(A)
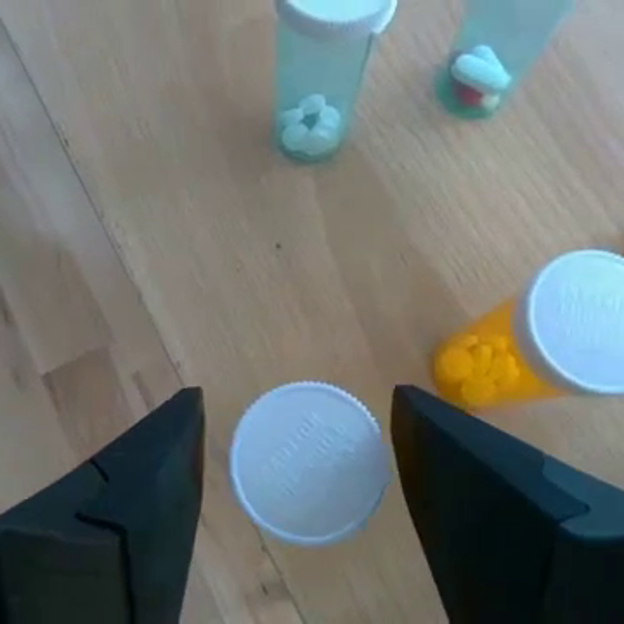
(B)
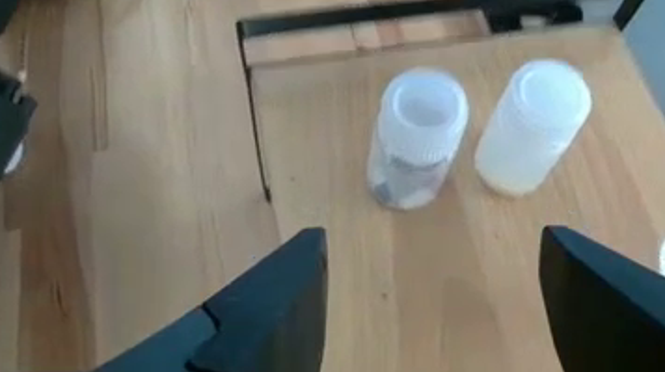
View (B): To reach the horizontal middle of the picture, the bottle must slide left.
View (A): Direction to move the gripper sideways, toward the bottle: right.
